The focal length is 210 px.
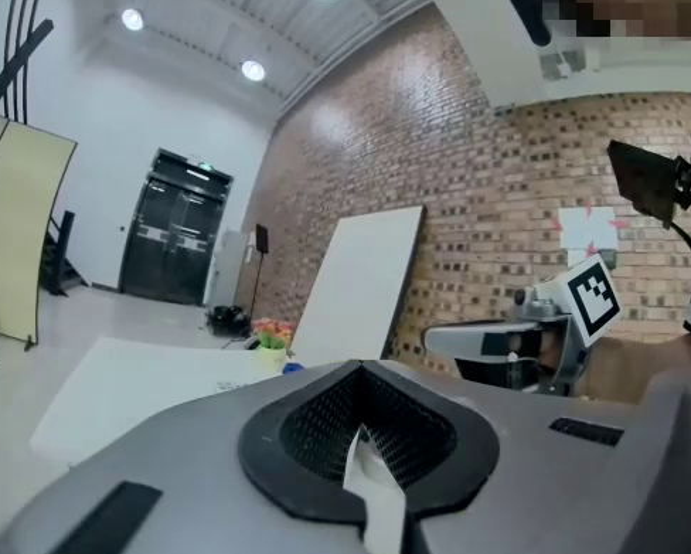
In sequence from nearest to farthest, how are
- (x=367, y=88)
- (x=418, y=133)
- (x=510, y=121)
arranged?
(x=510, y=121)
(x=418, y=133)
(x=367, y=88)

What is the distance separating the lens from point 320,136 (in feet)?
9.436

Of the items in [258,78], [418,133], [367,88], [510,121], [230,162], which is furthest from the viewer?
[230,162]

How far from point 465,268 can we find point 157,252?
563.8 cm

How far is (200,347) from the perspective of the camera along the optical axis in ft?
8.385

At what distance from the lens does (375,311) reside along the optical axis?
1.333 m

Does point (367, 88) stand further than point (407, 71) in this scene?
Yes

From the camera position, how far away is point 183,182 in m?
4.071

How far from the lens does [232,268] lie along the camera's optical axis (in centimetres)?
425.0

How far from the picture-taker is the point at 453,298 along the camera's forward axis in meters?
1.194

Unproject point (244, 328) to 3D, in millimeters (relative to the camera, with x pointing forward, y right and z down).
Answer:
(3452, -1707, 880)

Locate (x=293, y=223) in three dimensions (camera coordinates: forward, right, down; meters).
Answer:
(2.891, -0.727, -0.745)

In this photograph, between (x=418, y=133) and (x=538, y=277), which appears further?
(x=418, y=133)

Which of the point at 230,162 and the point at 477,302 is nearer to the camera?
the point at 477,302

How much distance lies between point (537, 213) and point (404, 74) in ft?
7.236

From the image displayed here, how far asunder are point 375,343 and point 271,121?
661.4 cm

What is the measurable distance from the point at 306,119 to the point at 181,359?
4.419 m

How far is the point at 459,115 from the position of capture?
4.134 ft

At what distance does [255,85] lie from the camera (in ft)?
14.577

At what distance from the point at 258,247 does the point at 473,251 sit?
260.7 centimetres

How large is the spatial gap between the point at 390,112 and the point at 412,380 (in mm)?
2533

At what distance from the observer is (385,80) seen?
199.4 centimetres

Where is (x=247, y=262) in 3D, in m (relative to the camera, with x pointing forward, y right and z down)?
(4.105, -1.974, -0.261)
